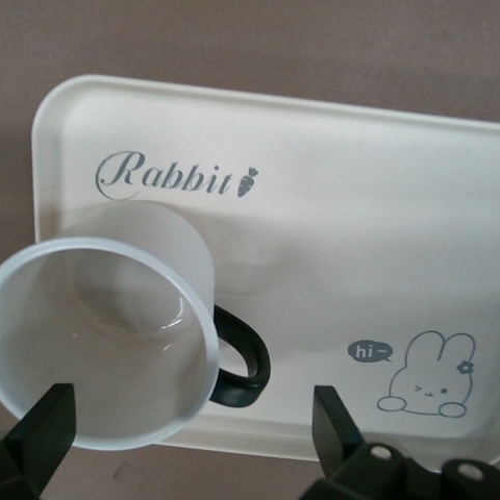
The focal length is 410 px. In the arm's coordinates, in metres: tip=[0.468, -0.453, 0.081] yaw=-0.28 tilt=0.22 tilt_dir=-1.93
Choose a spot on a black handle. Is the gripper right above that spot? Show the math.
Black handle: pixel (238, 391)
Where the gripper would land: (193, 407)
Error right in the image ≈ 0.019 m
Error up in the image ≈ -0.003 m
Image right, in the arm's axes = (cos(yaw), sin(yaw)) = (cos(-0.28), sin(-0.28)) = (0.961, -0.276)
Image up, in the arm's axes = (-sin(yaw), cos(yaw)) = (0.276, 0.961)
Move = error right * image right + error up * image up = 0.019 * (0.961, -0.276) + (-0.003) * (0.276, 0.961) = (0.017, -0.008) m
New position = tip + move = (0.468, -0.453) + (0.017, -0.008) = (0.485, -0.461) m
Distance to move = sqrt(0.017^2 + (-0.008)^2) = 0.019 m
Lined up (within 0.02 m)? 0.019 < 0.02, so yes
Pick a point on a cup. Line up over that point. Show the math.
Cup: pixel (103, 307)
Where the gripper would land: (193, 407)
Error right in the image ≈ -0.059 m
Error up in the image ≈ 0.008 m
Image right, in the arm's axes = (cos(yaw), sin(yaw)) = (cos(-0.28), sin(-0.28)) = (0.961, -0.276)
Image up, in the arm's axes = (-sin(yaw), cos(yaw)) = (0.276, 0.961)
Move = error right * image right + error up * image up = -0.059 * (0.961, -0.276) + 0.008 * (0.276, 0.961) = (-0.054, 0.024) m
New position = tip + move = (0.468, -0.453) + (-0.054, 0.024) = (0.414, -0.429) m
Distance to move = sqrt((-0.054)^2 + 0.024^2) = 0.059 m
Already lined up (within 0.02 m)? 0.059 >= 0.02, so no
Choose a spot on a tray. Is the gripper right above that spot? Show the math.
Tray: pixel (376, 239)
Where the gripper would land: (193, 407)
Error right in the image ≈ 0.097 m
Error up in the image ≈ 0.048 m
Image right, in the arm's axes = (cos(yaw), sin(yaw)) = (cos(-0.28), sin(-0.28)) = (0.961, -0.276)
Image up, in the arm's axes = (-sin(yaw), cos(yaw)) = (0.276, 0.961)
Move = error right * image right + error up * image up = 0.097 * (0.961, -0.276) + 0.048 * (0.276, 0.961) = (0.106, 0.019) m
New position = tip + move = (0.468, -0.453) + (0.106, 0.019) = (0.574, -0.434) m
Distance to move = sqrt(0.106^2 + 0.019^2) = 0.108 m
Lined up (within 0.02 m)? 0.108 >= 0.02, so no
